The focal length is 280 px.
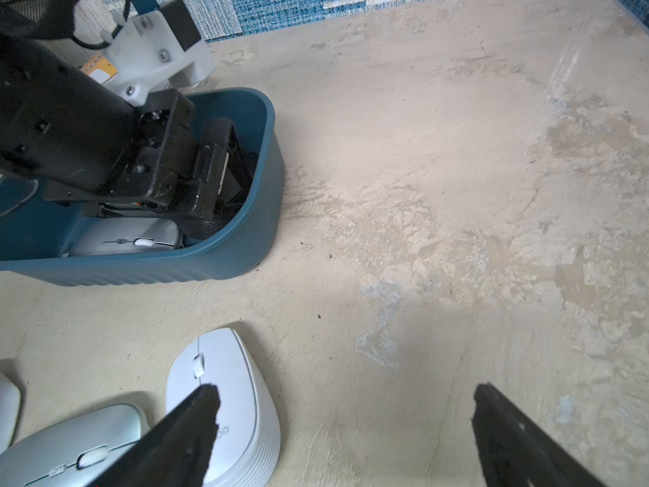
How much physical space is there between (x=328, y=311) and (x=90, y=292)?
0.224 meters

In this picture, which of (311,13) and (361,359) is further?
(311,13)

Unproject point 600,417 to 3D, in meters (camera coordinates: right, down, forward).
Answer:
(0.160, 0.093, 0.151)

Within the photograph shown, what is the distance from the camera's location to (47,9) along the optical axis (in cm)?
14.2

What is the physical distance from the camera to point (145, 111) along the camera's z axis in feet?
0.639

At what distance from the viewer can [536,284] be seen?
19.2cm

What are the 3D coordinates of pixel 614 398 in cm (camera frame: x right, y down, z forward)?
(17.1, 8.5, 15.4)

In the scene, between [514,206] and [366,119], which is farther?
[366,119]

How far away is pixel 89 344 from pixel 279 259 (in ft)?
0.552

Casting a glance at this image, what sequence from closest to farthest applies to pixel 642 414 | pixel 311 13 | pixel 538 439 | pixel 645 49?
1. pixel 538 439
2. pixel 642 414
3. pixel 645 49
4. pixel 311 13

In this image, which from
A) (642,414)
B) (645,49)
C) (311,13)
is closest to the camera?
(642,414)

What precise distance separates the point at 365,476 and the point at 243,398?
0.084 meters

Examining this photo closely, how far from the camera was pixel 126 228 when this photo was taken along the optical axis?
0.872ft

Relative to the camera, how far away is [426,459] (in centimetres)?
16.2

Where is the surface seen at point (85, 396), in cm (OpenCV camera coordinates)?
(-18.0, 10.8, 23.0)

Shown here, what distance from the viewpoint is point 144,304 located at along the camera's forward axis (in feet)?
0.843

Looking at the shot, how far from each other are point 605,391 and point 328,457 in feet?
0.558

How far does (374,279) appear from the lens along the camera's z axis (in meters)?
0.221

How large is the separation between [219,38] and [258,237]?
0.448 m

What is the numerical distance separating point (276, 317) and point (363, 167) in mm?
155

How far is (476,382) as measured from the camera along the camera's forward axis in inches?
6.83

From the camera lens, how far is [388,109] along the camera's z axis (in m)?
0.311
